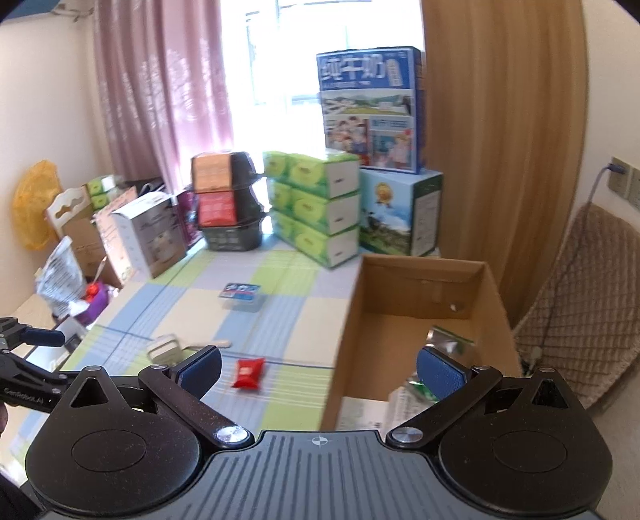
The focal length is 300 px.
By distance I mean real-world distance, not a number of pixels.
Between point column 246, row 265 and point column 149, row 158, what's the distance? 1464 millimetres.
Point column 95, row 284 — depth? 1071 millimetres.
Find how much deeper point column 513, row 283 is than point column 246, row 265 in this image. 110 millimetres.
Out of point column 116, row 293 and point column 149, row 158, which one is the farther away? Point column 149, row 158.
